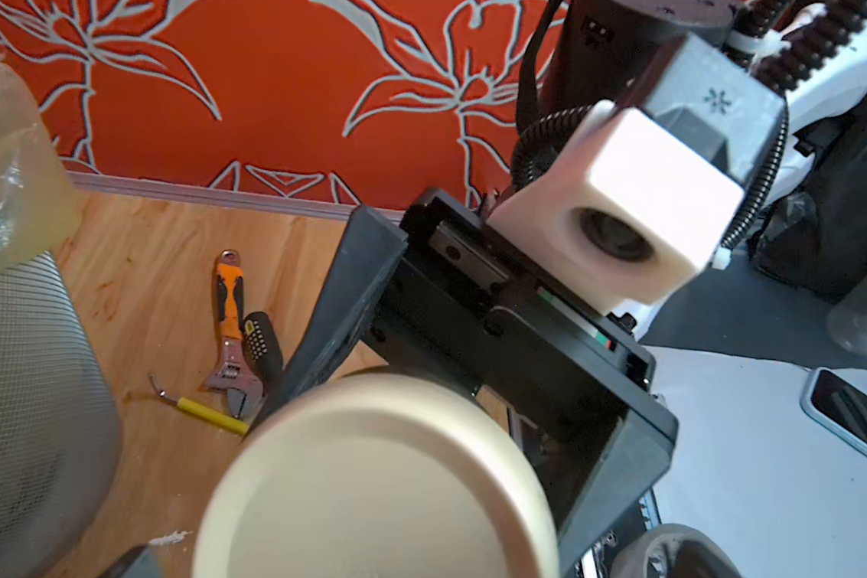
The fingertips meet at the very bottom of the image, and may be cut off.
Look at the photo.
How far should I advance the hand so its fingertips are level with the screwdriver at <185, 404>? Answer in centimeters. Approx. 31.8 centimeters.
Tell me the up/down offset of the lid at <379, 576> relative to the end effector's line of sight in the wrist image. Answer in centimeters. 0.6 centimeters down in the wrist view.
Left or right: which way must the jaws travel to line up with the screwdriver at <185, 404>? Left!
